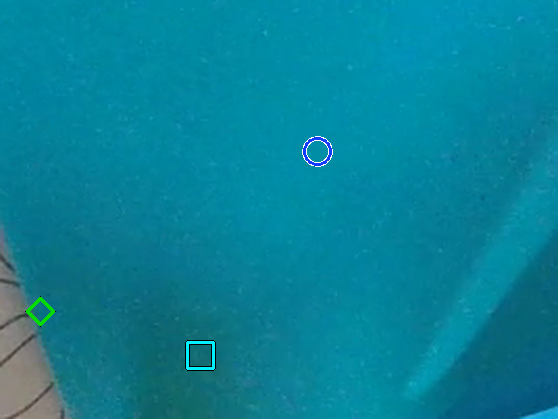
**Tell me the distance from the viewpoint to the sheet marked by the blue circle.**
85mm.

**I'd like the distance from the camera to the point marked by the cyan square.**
82mm.

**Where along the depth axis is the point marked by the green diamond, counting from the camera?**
73mm.

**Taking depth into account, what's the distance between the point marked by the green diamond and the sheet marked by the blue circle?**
32mm.

